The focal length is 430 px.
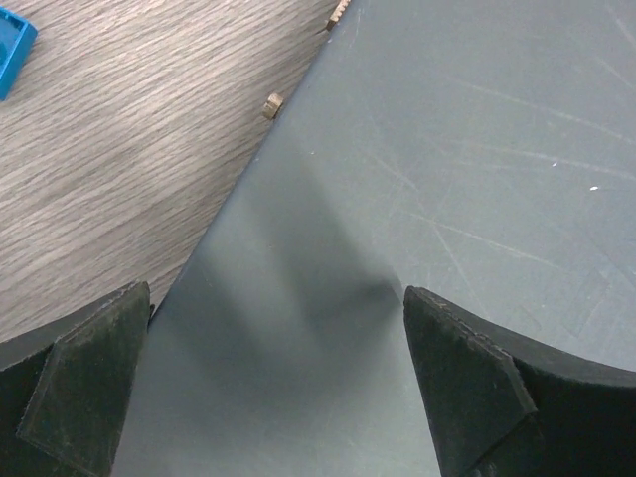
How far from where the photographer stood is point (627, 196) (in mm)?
178

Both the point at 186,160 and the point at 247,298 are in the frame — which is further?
the point at 186,160

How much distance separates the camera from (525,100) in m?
0.166

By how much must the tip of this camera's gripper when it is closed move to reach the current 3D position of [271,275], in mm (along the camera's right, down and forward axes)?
(-2, -6, 2)

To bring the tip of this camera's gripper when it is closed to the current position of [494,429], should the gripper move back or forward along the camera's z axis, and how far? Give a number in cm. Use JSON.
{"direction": "back", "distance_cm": 5.8}

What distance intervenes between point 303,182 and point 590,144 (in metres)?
0.113

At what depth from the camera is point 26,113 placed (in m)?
0.166

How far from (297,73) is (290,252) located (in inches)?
3.42

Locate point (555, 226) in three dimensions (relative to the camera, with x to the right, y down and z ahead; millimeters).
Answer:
(91, -5, 172)

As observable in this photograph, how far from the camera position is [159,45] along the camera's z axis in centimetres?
17.6

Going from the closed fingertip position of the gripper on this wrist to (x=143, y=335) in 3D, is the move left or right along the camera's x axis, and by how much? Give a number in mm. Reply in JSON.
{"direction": "left", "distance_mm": 43}

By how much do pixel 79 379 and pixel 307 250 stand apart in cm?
8.3

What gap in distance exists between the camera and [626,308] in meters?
0.182

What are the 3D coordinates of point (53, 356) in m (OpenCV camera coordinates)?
(-0.053, 0.024, 0.082)

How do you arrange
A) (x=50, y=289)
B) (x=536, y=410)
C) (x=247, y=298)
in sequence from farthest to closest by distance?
1. (x=50, y=289)
2. (x=247, y=298)
3. (x=536, y=410)

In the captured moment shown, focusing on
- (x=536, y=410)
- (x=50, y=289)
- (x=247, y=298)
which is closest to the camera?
(x=536, y=410)

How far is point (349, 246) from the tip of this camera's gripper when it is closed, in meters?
0.031

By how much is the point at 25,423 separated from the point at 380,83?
14.1 centimetres

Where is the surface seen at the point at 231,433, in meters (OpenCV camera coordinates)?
(-0.031, 0.070, 0.151)

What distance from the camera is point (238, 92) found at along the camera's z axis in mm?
184

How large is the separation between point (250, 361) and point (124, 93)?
0.121 meters

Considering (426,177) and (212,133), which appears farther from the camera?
(212,133)

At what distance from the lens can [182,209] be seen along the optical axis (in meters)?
0.183

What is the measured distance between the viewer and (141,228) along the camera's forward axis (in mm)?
180

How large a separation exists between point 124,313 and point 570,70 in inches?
7.09

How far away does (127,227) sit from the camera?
0.178m

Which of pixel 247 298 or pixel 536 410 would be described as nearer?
pixel 536 410
